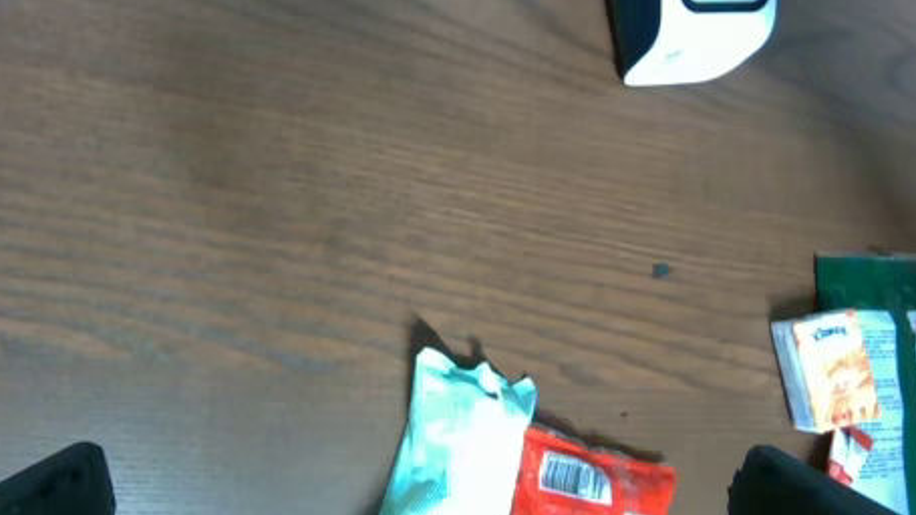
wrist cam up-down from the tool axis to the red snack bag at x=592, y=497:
21 centimeters down
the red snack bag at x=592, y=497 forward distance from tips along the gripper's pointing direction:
20 centimeters
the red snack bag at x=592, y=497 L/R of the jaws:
right
